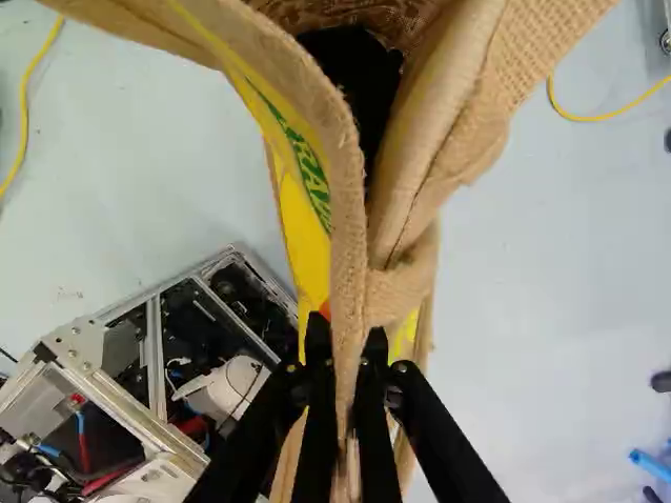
distance from the spot at (573, 410) to the spot at (230, 179), in centimeters?
149.0 centimeters.
Check whether the distance from the camera to the spot at (455, 289) exceeds 40 centimeters. Reply YES or NO.
YES.
Which has the larger distance to the camera, the spot at (230, 179) or the spot at (621, 483)?
The spot at (621, 483).
The spot at (127, 313): less than 50 centimeters from camera? Reply YES or NO.
YES.
Find the distance between the spot at (598, 234) and the camera. Answer in centimeters.
72.9 centimeters.
So how far away from us is the spot at (573, 410) in this picture, in centimeters?
88.7 centimeters.
I need the actual distance from the spot at (471, 327) to the spot at (598, 234), not the on-screen one. Answer in centimeters.
48.0 centimeters.
Let me know the depth of the spot at (471, 327). Answer in centimeters.
83.1 centimeters.
